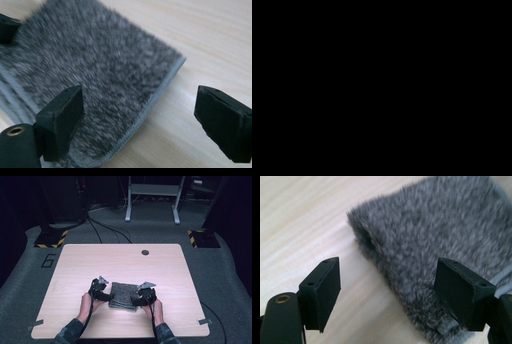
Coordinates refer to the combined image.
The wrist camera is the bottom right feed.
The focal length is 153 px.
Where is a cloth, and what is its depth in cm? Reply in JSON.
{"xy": [421, 256], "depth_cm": 12.8}
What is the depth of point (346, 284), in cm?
13.8
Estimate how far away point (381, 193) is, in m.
0.178
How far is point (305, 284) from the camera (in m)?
0.069
